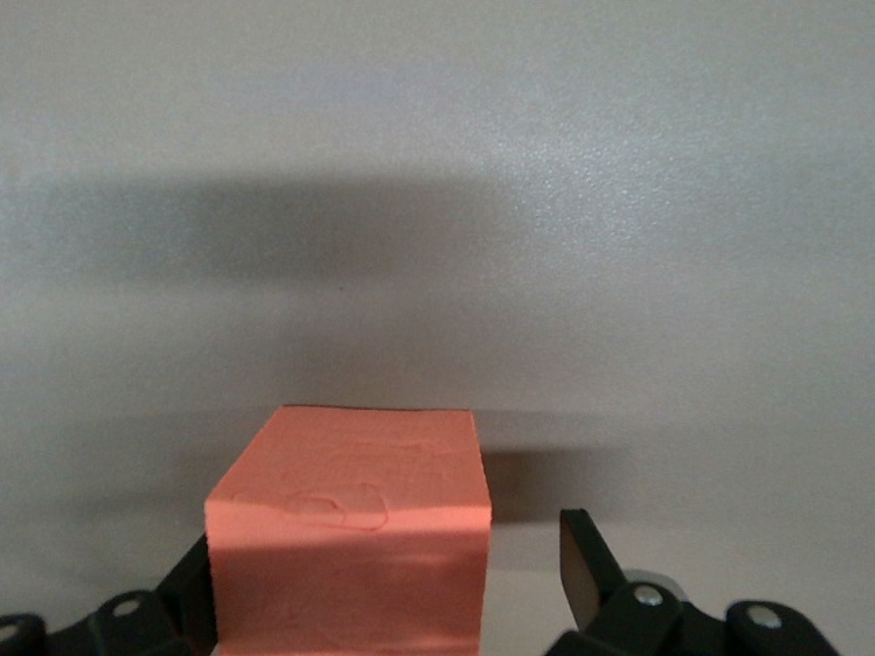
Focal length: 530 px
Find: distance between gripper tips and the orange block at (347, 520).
about 0.054 meters

